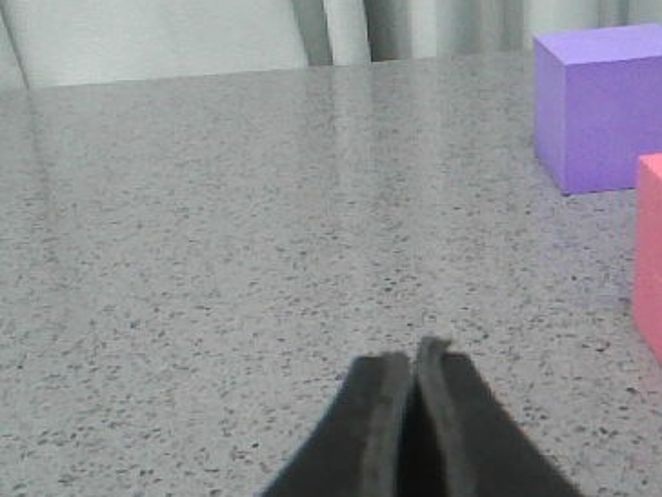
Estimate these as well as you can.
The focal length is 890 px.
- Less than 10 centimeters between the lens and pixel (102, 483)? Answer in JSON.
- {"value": false}
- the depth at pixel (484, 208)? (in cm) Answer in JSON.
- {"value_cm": 38.4}
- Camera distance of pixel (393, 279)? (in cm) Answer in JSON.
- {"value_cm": 33.5}
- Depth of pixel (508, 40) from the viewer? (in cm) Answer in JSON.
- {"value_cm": 66.4}
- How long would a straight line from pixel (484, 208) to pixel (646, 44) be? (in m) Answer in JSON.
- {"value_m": 0.101}
